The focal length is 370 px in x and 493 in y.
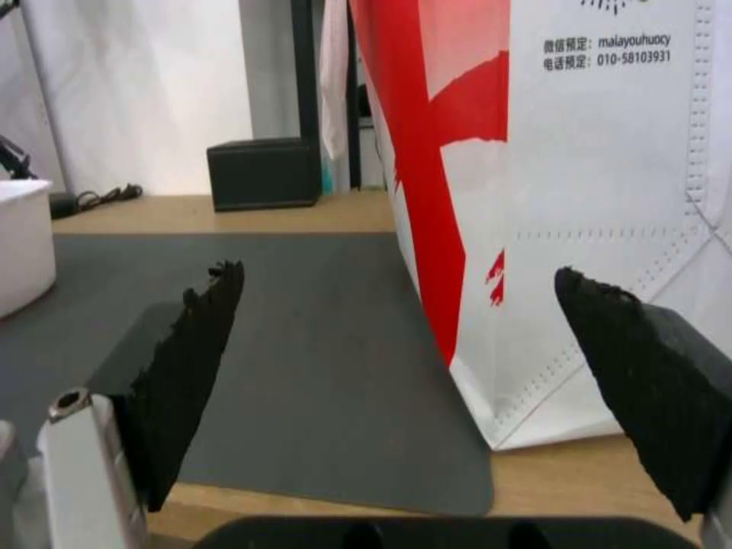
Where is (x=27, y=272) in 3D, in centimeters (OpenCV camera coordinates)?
(-37.5, 0.0, 40.7)

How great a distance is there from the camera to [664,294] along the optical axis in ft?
0.635

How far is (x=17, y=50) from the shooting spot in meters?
0.867

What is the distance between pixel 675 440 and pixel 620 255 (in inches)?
5.22

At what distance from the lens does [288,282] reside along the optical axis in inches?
18.13

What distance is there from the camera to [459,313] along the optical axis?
0.716ft

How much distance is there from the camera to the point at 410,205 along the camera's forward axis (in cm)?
23.9

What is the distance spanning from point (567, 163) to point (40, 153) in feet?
3.934

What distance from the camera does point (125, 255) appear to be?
56.2 cm

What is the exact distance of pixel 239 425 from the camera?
263 millimetres

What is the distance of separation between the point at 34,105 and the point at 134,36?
0.297 m

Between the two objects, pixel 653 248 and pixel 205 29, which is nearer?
pixel 653 248

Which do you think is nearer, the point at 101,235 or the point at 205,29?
the point at 101,235

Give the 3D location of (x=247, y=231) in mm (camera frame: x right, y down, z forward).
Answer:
(-205, -53, 634)

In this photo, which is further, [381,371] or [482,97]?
[381,371]

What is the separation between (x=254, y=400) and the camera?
0.285 meters

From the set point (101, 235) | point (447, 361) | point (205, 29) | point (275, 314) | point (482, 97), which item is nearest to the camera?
point (482, 97)

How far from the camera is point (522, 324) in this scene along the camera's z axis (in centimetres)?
20.2

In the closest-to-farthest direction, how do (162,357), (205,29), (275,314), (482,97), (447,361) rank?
(162,357) < (482,97) < (447,361) < (275,314) < (205,29)

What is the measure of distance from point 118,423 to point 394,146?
0.200 m

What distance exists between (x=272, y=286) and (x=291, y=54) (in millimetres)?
735

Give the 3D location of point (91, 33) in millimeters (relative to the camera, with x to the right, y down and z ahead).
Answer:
(-647, -420, 862)

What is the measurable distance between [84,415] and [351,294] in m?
0.360
